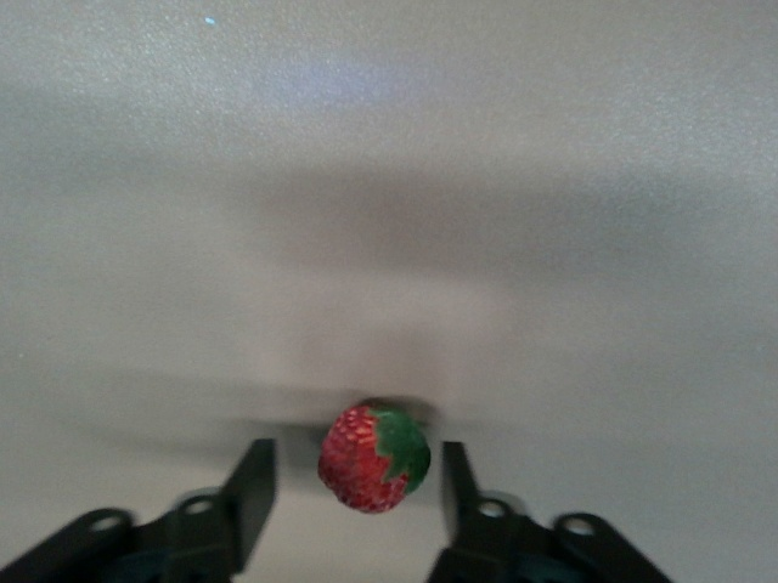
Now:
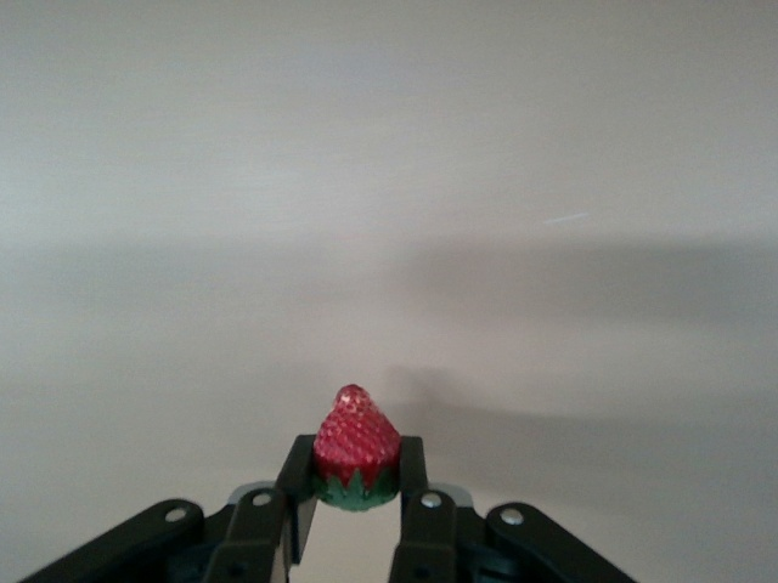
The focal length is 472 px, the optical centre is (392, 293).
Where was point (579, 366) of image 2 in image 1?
[225, 238]
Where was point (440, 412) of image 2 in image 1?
[50, 288]
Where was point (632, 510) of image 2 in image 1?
[292, 419]
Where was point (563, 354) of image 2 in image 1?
[205, 220]
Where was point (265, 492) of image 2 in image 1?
on the gripper
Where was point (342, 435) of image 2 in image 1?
moved
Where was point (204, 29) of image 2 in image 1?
out of view
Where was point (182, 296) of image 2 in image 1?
out of view
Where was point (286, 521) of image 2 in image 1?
on the gripper
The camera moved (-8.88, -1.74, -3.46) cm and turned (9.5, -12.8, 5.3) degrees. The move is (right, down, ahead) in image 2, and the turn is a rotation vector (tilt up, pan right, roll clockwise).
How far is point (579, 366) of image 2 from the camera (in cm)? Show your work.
Match in image 1: (225, 238)
Lens distortion: small
With the camera's turn undone = (225, 238) rotated by (-9.5, 12.8, -5.3) degrees = (337, 328)
Shift in x = 337 - 579 = -242 px
Pixels from centre = 337 - 392 = -55 px
Depth = (focal length * move right - pixels from centre * move ahead) / shift = (472 * (-8.88) - (-55) * (-3.46)) / (-242) = (-4191.36 - 190.3) / (-242) = -4381.66 / (-242) = 18.1 cm
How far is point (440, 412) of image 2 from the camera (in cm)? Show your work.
Match in image 1: (50, 288)
Lens distortion: small
With the camera's turn undone = (50, 288) rotated by (-9.5, 12.8, -5.3) degrees = (191, 387)
Shift in x = 191 - 440 = -249 px
Pixels from centre = 191 - 392 = -201 px
Depth = (focal length * move right - pixels from centre * move ahead) / shift = (472 * (-8.88) - (-201) * (-3.46)) / (-249) = (-4191.36 - 695.46) / (-249) = -4886.82 / (-249) = 19.6 cm
